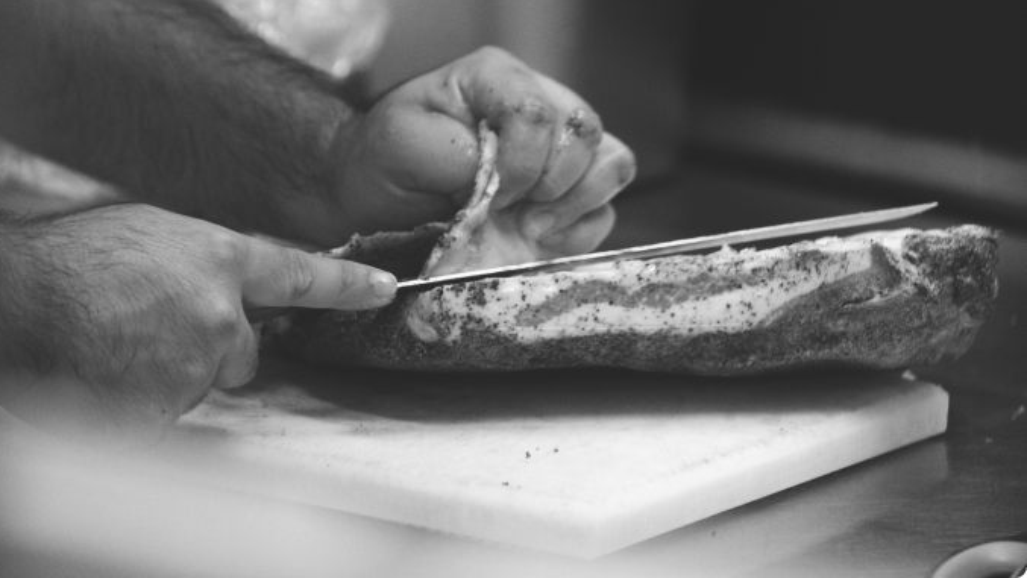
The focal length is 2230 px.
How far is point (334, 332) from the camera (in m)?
1.014
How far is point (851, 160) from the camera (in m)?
1.505
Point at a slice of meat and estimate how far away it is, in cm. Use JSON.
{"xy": [660, 301], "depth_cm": 96.5}
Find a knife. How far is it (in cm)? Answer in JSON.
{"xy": [646, 251], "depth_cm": 101.7}
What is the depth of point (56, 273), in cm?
94.4
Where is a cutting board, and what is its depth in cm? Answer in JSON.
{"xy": [546, 446], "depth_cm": 96.2}
